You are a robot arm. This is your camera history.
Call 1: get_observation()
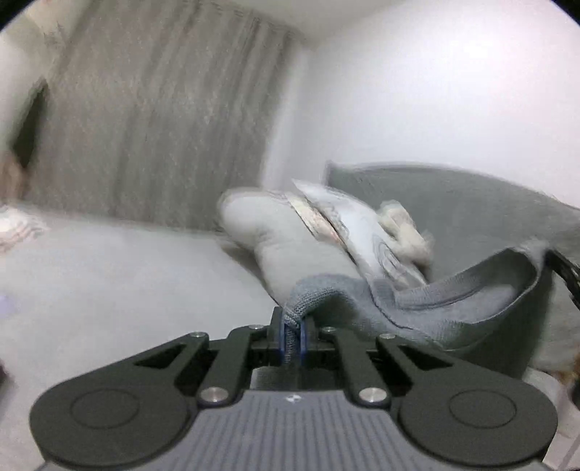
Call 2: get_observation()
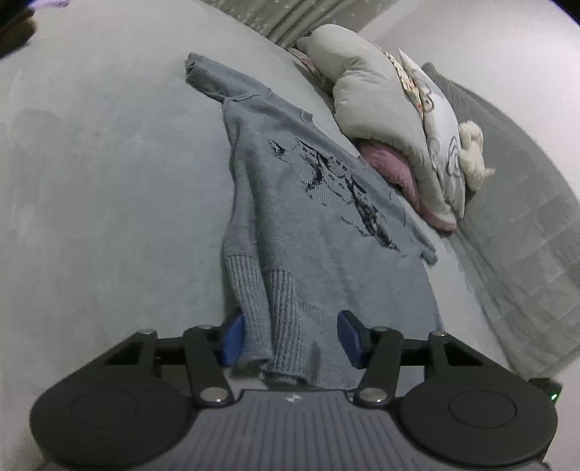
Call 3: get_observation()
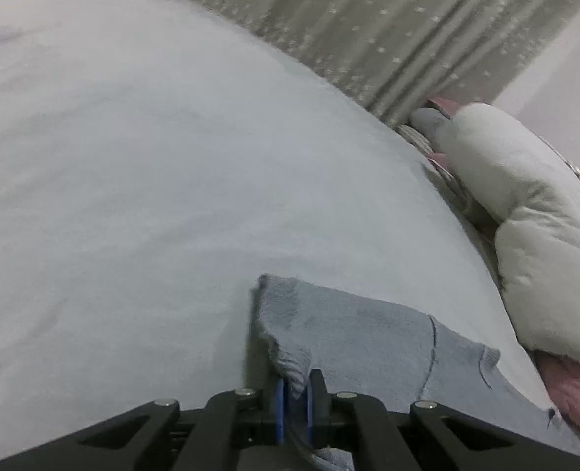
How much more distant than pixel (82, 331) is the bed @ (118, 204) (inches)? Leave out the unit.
2.6

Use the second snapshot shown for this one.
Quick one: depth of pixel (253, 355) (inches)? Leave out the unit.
5.3

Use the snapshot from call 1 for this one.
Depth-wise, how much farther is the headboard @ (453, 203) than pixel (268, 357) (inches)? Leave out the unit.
36.3

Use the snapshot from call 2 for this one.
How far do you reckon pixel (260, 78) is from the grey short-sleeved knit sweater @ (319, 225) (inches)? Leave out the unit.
16.2

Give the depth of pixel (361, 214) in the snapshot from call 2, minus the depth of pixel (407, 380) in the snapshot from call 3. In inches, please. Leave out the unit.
7.2

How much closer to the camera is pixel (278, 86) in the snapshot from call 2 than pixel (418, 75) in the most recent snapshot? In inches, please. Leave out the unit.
55.7

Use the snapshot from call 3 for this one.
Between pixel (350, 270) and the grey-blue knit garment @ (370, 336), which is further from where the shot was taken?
pixel (350, 270)

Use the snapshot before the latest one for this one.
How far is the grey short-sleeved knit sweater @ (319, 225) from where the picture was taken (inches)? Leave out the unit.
11.4

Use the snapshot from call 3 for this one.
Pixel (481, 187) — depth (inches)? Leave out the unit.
31.0

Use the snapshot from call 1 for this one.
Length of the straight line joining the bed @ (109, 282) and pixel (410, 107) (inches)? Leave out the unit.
67.3

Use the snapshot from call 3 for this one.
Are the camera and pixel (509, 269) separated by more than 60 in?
no

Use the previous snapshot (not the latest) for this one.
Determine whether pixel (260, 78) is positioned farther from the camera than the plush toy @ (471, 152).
no

